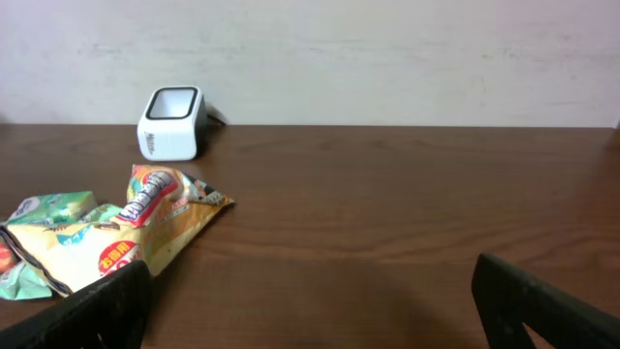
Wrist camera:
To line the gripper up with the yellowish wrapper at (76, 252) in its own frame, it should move 7 inches to the left and 3 inches down.
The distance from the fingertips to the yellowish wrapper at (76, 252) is 8 inches.
